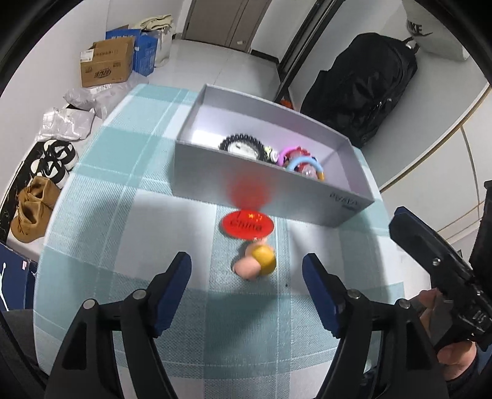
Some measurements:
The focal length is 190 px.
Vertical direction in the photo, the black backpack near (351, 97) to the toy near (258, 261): down.
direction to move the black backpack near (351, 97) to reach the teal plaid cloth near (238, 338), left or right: left
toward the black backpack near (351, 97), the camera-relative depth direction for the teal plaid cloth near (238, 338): farther
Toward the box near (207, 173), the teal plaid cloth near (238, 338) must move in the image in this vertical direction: up.
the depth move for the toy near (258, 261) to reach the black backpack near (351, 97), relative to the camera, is farther
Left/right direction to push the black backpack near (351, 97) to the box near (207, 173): left.
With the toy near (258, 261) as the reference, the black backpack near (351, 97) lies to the right in the picture.
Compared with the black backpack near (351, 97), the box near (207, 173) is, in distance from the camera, closer.
